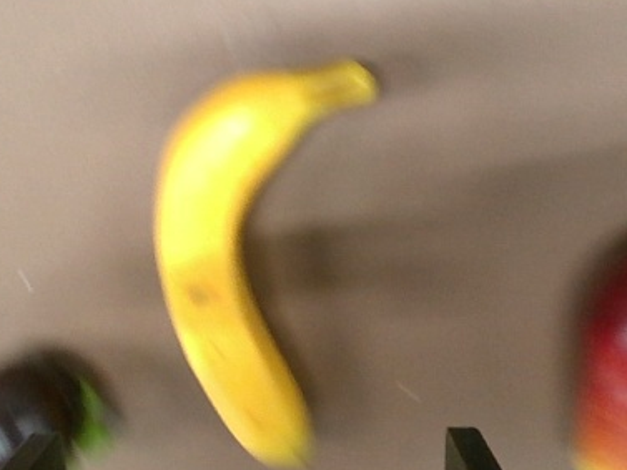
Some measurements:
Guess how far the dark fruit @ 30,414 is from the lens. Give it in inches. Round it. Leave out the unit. 11
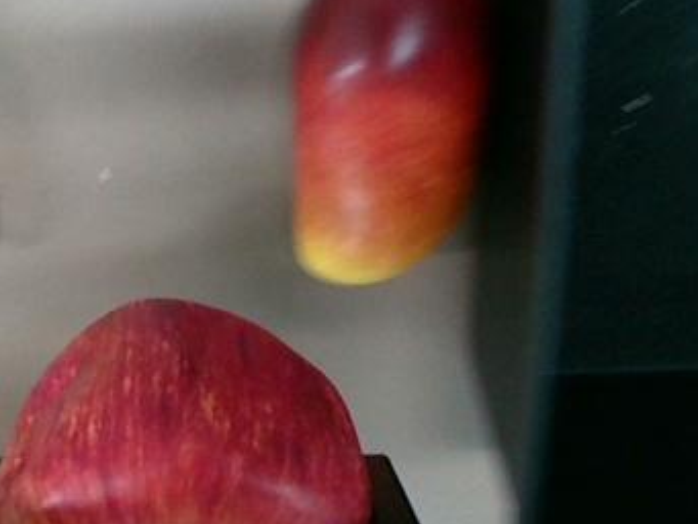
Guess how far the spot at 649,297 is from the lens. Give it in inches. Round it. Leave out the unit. 13
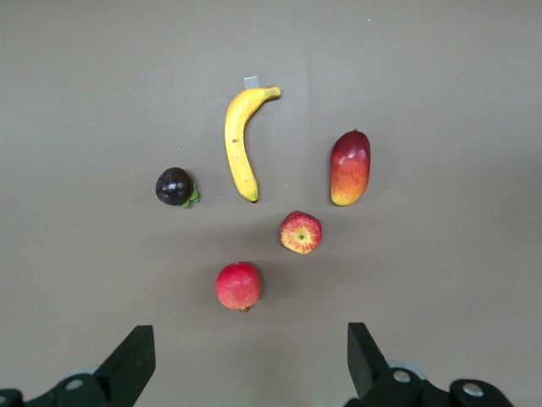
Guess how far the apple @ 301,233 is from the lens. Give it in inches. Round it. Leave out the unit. 21
